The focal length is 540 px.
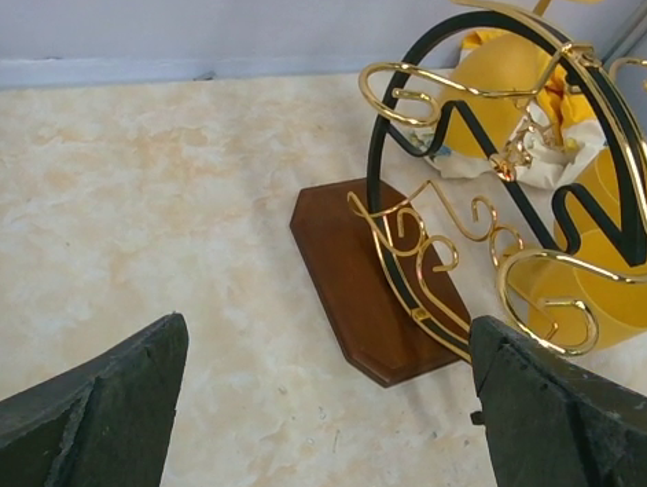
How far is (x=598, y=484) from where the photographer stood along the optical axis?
0.08 metres

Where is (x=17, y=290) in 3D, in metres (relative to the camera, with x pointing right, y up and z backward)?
(-0.254, -0.039, -0.440)

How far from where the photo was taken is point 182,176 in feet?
1.77

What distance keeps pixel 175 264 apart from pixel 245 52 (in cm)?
29.0

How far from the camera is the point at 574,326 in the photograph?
39.8cm

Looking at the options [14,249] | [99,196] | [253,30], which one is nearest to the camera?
[14,249]

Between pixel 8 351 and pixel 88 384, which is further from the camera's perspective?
pixel 8 351

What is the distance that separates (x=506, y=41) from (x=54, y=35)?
0.44m

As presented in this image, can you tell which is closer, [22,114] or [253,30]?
[22,114]

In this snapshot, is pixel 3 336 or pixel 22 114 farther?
pixel 22 114

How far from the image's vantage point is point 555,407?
92 millimetres

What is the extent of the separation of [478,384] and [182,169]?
0.46 meters

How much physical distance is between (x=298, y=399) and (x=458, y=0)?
0.33 metres

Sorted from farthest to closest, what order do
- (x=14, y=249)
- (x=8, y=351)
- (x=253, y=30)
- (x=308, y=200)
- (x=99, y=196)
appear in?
(x=253, y=30) → (x=308, y=200) → (x=99, y=196) → (x=14, y=249) → (x=8, y=351)

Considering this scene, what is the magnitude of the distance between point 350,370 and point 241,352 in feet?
0.33

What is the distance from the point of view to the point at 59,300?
17.52 inches

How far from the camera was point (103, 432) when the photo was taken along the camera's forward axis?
0.10 meters

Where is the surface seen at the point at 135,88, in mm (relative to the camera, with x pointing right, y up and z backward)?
(-203, 166, -583)

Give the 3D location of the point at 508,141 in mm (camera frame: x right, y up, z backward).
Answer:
(121, 66, -350)

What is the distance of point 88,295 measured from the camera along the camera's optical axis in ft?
1.49

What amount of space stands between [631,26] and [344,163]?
1.807ft

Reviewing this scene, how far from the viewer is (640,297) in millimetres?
402

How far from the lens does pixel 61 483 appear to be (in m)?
0.08
